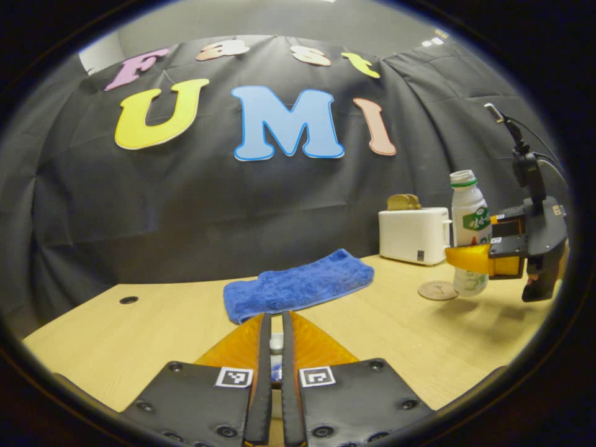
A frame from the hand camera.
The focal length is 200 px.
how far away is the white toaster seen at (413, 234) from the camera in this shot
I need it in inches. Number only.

19.7

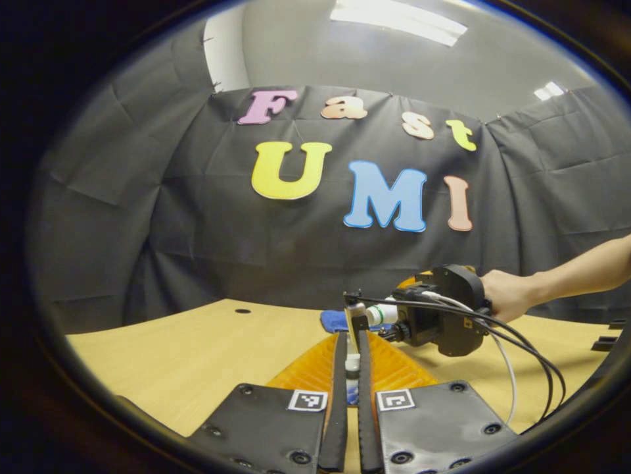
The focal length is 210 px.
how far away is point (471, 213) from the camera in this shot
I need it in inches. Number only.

33.2

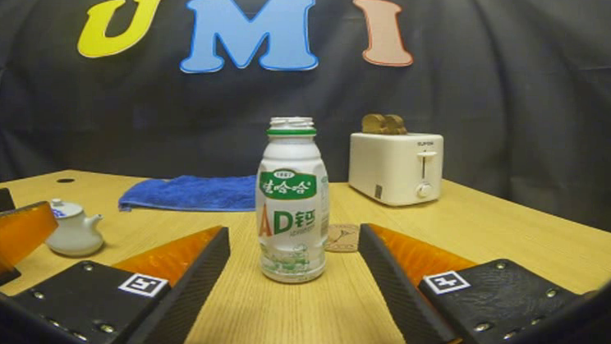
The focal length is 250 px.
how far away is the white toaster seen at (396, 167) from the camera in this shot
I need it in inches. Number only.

17.2

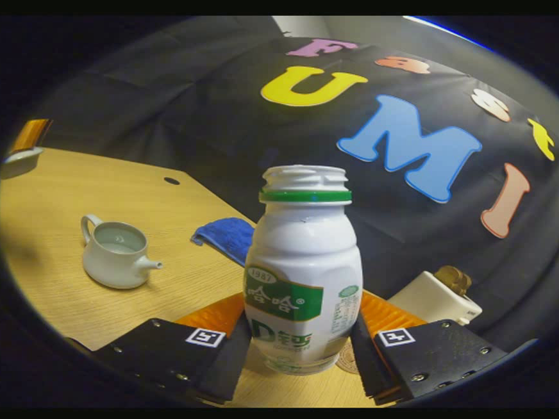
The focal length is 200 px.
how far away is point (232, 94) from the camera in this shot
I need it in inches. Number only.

23.0

